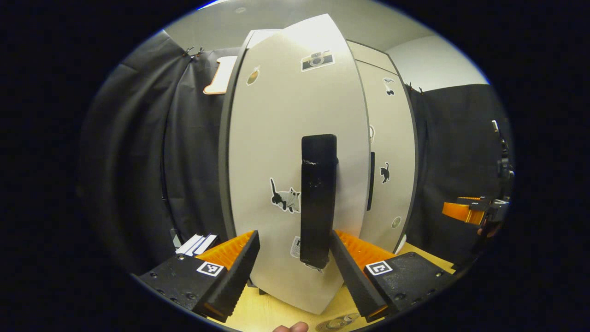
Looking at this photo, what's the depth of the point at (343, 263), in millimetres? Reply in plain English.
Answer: The point at (343, 263) has a depth from the camera of 87mm.
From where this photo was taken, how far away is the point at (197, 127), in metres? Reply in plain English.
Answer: Seen from the camera, the point at (197, 127) lies at a depth of 0.538m.
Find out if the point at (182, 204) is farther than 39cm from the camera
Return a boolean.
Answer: True
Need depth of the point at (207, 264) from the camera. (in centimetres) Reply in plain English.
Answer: The point at (207, 264) appears at a camera distance of 6.0cm.
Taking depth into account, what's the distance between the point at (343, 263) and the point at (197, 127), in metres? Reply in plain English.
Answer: A string stretched from the point at (343, 263) to the point at (197, 127) would measure 0.714m.
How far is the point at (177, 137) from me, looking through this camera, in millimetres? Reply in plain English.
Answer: The point at (177, 137) has a depth from the camera of 498mm.
